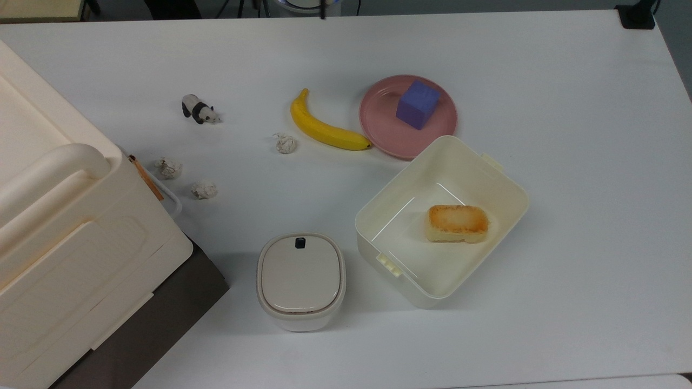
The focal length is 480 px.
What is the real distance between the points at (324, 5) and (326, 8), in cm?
0.5
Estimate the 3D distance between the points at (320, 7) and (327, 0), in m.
0.015
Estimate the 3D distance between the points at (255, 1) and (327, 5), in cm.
9.9
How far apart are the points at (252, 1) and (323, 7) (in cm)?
9.6
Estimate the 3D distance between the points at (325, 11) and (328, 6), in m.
0.009
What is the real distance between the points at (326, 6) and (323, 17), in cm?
1.7
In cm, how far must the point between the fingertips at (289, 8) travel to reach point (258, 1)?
4.3
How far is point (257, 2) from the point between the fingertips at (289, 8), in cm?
4.4
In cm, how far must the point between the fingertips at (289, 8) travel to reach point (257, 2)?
4.4
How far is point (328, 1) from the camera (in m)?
0.629
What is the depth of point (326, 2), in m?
0.629
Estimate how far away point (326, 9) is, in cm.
63.9
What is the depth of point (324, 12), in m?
0.644
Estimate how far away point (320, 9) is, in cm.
63.6
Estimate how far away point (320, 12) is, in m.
0.640
